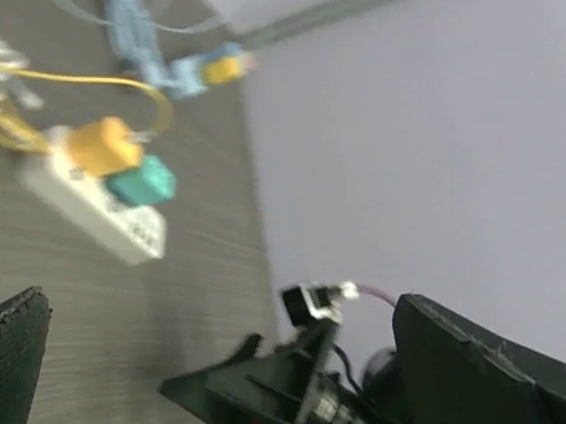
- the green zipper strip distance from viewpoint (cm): Not in this picture
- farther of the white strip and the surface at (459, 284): surface at (459, 284)
